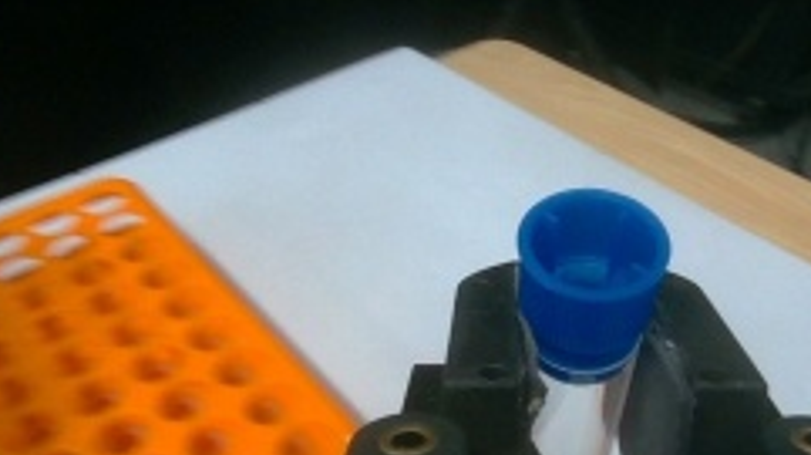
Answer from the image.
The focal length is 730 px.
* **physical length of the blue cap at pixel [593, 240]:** 0.019 metres
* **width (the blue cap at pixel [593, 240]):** 0.013 metres
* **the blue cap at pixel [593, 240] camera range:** 0.072 metres
